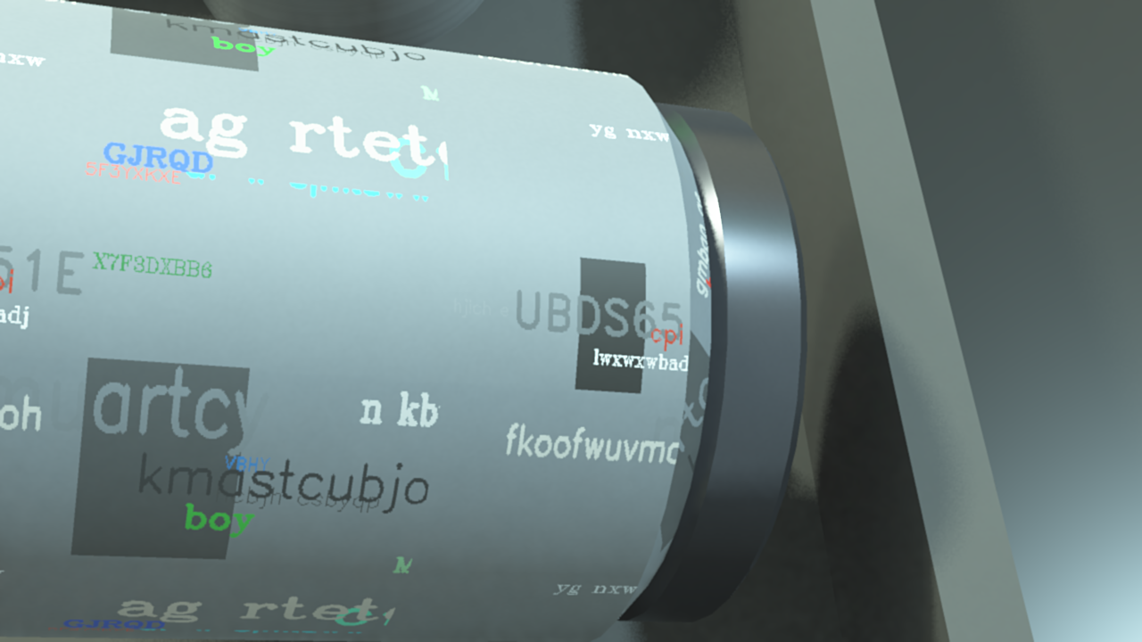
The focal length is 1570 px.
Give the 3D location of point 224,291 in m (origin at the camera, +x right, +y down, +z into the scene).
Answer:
(-0.042, -0.004, 0.189)

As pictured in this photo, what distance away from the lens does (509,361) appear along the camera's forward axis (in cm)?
19.9

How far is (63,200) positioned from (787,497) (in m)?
0.173

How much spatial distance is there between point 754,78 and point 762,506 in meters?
0.166

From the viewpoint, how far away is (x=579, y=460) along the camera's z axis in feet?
0.671

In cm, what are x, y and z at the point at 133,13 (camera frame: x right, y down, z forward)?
(-6.0, -4.2, 21.4)

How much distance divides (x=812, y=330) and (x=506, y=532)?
0.120 metres

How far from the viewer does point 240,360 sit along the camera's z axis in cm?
18.9

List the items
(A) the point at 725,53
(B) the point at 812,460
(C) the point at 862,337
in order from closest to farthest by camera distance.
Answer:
(C) the point at 862,337 < (B) the point at 812,460 < (A) the point at 725,53

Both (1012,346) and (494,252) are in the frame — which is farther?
(1012,346)

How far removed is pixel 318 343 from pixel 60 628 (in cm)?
5.5

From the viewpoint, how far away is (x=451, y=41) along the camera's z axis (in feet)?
1.267

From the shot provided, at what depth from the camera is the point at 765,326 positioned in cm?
21.5

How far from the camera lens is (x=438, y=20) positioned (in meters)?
0.383

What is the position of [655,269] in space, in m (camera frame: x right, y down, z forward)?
(0.011, -0.007, 0.207)

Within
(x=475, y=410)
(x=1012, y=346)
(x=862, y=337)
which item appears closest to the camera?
(x=475, y=410)

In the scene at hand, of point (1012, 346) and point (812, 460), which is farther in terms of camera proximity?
point (1012, 346)

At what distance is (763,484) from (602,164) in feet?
0.163

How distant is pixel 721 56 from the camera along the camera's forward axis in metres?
0.383

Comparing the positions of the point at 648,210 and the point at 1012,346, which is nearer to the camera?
the point at 648,210

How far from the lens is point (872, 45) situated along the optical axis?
0.937 ft

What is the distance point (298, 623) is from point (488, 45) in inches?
8.01

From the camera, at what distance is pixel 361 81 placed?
21.0cm
